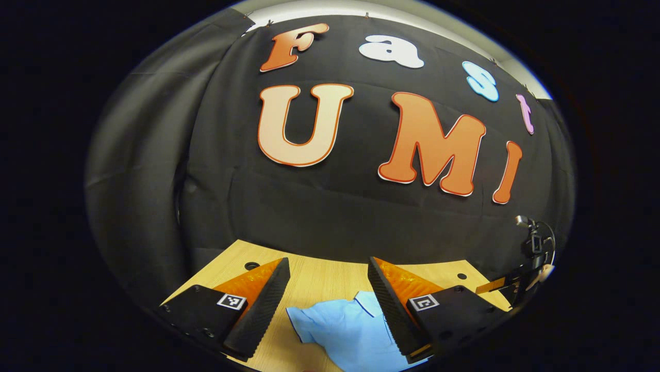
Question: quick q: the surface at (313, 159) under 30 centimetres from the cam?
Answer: no

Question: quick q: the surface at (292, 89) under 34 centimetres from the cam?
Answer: no

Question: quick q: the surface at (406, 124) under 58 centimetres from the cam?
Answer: yes

